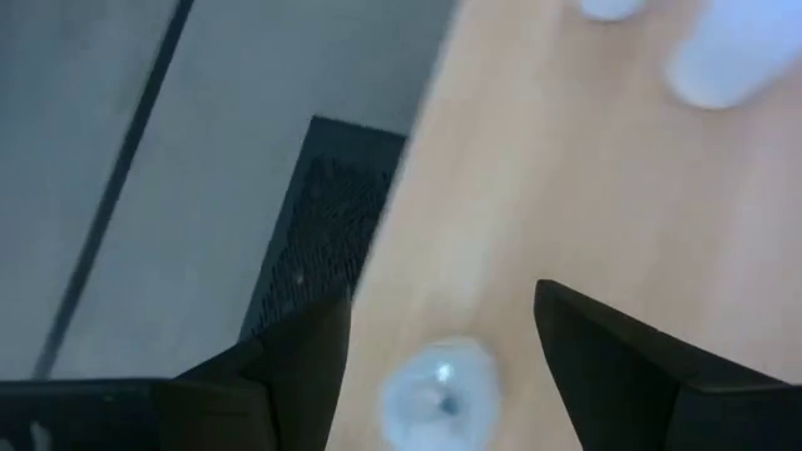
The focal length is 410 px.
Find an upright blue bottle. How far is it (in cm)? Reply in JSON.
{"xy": [439, 391], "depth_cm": 16.2}
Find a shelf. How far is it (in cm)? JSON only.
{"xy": [552, 188], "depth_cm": 16.5}
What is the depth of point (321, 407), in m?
0.081
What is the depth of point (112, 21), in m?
1.566
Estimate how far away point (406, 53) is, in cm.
102.8
